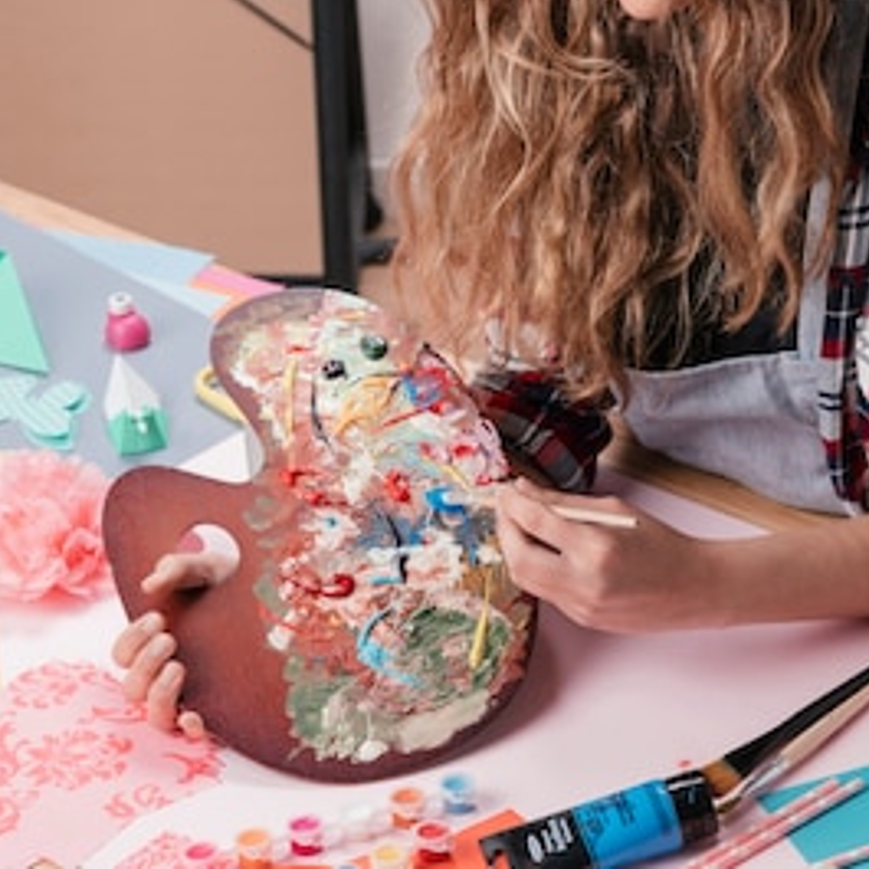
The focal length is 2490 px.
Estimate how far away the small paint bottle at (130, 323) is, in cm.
173.8
